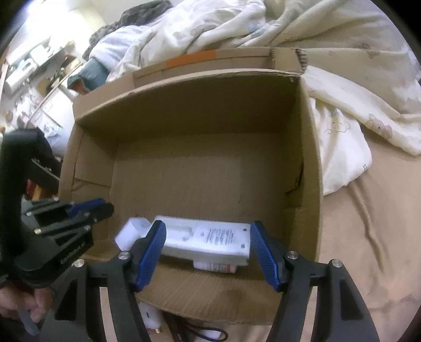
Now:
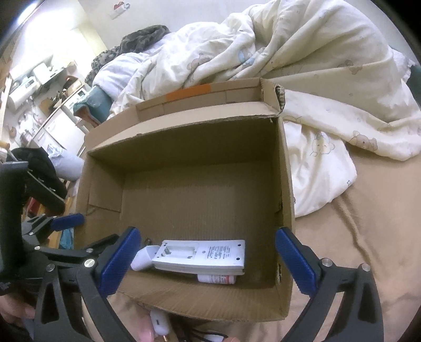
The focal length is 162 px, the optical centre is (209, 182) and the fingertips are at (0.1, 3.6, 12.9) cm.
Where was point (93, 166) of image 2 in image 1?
[81, 136]
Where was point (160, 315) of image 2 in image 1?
[150, 308]
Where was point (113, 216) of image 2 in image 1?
[102, 192]
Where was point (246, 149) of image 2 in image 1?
[257, 115]
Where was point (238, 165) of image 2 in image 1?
[245, 135]
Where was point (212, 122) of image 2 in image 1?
[221, 77]
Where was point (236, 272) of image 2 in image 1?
[240, 262]
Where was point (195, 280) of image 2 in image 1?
[191, 266]
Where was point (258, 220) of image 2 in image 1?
[267, 200]
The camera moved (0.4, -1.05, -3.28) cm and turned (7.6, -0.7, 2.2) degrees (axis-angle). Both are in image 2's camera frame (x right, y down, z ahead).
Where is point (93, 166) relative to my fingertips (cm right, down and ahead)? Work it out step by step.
Match in image 1: (81, 136)
Lens distortion: too large to triangulate
Depth: about 22.1 cm
Right of the camera: about -19.6 cm
Down from the camera: about -2.6 cm
Offset = (right, down, depth) - fingertips = (-19.6, -2.6, 22.1) - (0.1, 3.6, 12.9) = (-19.7, -6.2, 9.2) cm
Between the fingers? no
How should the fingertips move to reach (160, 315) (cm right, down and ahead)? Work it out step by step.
Match in image 1: (150, 308)
Lens distortion: too large to triangulate
Depth: about 16.5 cm
Right of the camera: about -7.0 cm
Down from the camera: about 19.0 cm
Offset = (right, down, depth) - fingertips = (-7.0, 19.0, 16.5) - (0.1, 3.6, 12.9) = (-7.1, 15.4, 3.6) cm
Between the fingers? no
